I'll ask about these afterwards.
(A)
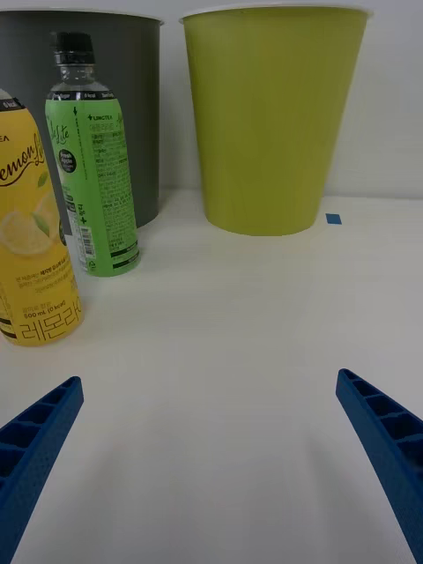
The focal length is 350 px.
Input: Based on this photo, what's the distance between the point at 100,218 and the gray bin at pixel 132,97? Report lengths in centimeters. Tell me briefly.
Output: They're about 15.6 cm apart.
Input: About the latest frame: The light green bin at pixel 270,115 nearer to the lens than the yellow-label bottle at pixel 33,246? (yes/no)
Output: No.
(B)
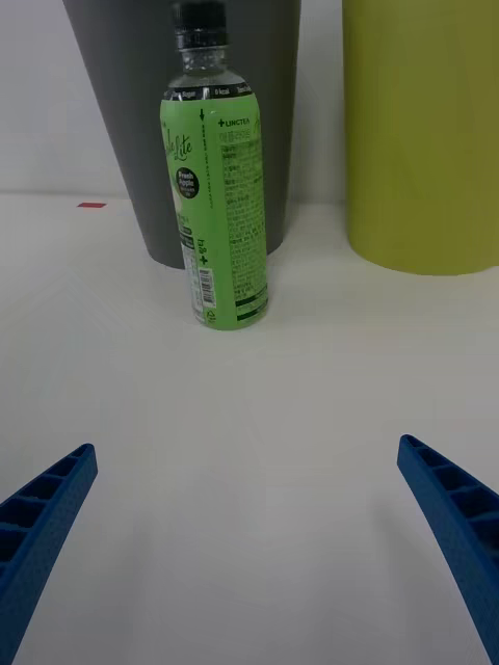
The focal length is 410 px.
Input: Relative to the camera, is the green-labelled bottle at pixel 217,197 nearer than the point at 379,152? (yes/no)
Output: Yes.
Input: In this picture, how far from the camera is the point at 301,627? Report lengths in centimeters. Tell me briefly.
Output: Around 16.1 cm.
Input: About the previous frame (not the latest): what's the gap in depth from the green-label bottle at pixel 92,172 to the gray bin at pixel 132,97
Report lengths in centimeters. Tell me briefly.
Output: That's about 8.0 cm.
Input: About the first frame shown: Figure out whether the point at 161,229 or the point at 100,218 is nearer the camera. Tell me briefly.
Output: The point at 100,218, by the look of it.
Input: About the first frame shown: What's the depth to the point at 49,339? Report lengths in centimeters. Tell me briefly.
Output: The camera is 26.7 cm from the point at 49,339.
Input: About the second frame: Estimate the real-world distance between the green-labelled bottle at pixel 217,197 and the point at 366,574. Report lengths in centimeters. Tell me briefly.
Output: The distance is about 21.9 cm.
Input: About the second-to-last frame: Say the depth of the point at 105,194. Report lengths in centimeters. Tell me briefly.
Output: Looks like 30.8 cm.
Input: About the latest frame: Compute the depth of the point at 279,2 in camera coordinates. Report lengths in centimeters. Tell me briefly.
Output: Approximately 29.7 cm.
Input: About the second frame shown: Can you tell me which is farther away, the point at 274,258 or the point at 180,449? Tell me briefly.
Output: The point at 274,258 is further away.
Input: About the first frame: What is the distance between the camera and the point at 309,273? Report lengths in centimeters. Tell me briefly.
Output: Roughly 35.8 cm.
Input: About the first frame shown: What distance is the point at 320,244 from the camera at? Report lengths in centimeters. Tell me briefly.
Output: Roughly 41.5 cm from the viewpoint.
